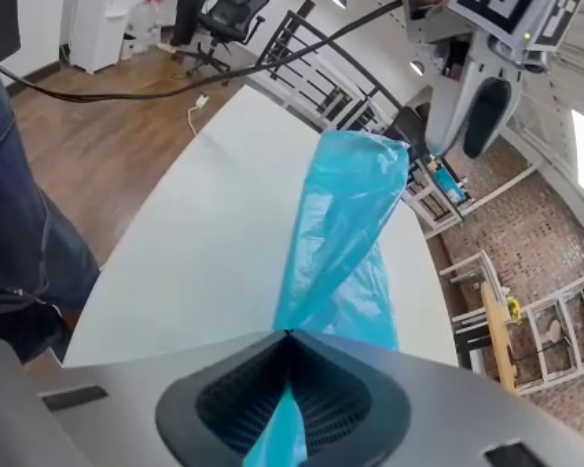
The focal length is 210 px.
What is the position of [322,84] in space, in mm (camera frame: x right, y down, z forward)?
(415, -2015, 2411)

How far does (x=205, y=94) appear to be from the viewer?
157.7 centimetres

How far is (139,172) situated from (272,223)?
43.80 inches

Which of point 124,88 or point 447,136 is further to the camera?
point 124,88

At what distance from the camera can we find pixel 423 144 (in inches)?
68.22

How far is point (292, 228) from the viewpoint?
0.242m

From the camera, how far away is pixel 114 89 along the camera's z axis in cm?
100.7

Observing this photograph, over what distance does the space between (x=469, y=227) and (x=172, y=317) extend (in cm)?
461.4

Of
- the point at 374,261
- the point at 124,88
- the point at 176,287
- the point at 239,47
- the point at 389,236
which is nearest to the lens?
the point at 176,287

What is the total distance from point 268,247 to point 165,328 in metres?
0.118

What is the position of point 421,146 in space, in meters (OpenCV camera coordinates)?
(1.273, -0.847, 1.748)

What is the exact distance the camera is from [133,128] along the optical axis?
3.327 ft

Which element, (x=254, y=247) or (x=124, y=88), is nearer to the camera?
(x=254, y=247)

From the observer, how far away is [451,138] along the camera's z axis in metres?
0.159

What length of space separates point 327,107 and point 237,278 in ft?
9.681

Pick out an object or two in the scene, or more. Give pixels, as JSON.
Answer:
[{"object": "blue film", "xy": [344, 210]}]

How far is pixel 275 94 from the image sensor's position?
2334 millimetres

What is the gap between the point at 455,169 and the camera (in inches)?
150.72
